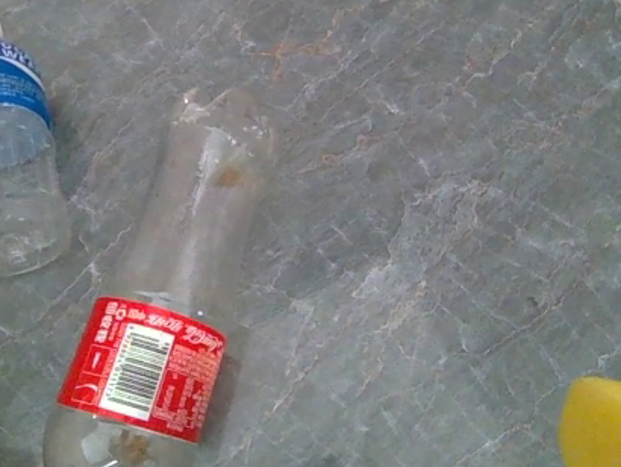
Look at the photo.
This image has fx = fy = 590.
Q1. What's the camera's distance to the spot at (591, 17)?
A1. From where the picture was taken, the spot at (591, 17) is about 375 millimetres away.

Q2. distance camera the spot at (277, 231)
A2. From the look of it, the spot at (277, 231) is 321 millimetres from the camera.

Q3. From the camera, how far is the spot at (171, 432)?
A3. The range from the camera to the spot at (171, 432) is 236 millimetres.

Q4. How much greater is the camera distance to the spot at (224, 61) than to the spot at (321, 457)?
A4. Taking the spot at (321, 457) as the reference, the spot at (224, 61) is farther away by 86 millimetres.

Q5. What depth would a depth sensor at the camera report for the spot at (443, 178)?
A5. Along the camera's viewing axis, the spot at (443, 178) is 332 millimetres out.

